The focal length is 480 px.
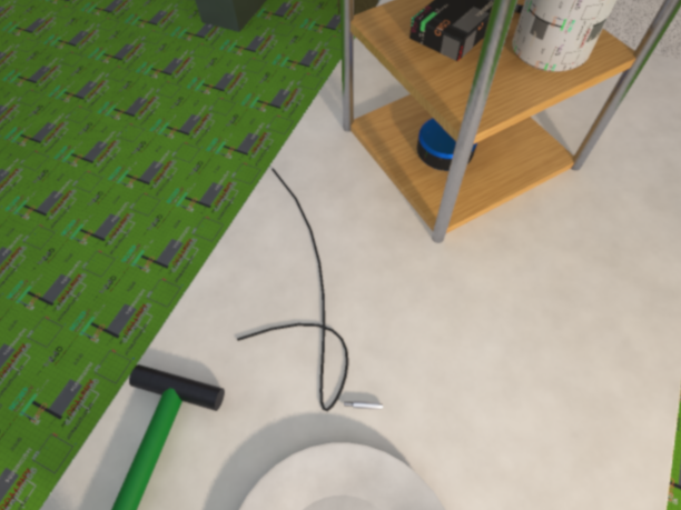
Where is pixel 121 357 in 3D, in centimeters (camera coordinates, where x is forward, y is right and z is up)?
(137.1, -63.1, -29.5)

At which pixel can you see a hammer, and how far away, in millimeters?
(157, 431), 529 millimeters

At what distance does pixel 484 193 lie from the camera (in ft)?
2.286

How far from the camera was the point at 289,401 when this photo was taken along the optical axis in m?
0.568

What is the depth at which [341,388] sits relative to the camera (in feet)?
1.872

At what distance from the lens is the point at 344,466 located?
0.518 metres

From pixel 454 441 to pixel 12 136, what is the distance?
6.600 ft

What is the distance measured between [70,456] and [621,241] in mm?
1342

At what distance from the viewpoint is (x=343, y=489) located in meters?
0.515

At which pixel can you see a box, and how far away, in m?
[452, 23], 0.564 m

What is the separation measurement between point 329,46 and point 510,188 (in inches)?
62.25

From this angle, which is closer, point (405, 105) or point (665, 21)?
point (665, 21)

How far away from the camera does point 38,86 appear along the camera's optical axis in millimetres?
1969

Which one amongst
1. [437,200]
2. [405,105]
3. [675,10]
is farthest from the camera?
[405,105]

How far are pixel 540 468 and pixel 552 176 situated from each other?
40.6 cm

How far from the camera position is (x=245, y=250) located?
674 mm

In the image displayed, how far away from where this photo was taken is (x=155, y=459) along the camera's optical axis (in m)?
0.522

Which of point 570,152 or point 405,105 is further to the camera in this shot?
point 405,105

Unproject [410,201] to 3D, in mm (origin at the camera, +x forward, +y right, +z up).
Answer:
(705, 100, 78)
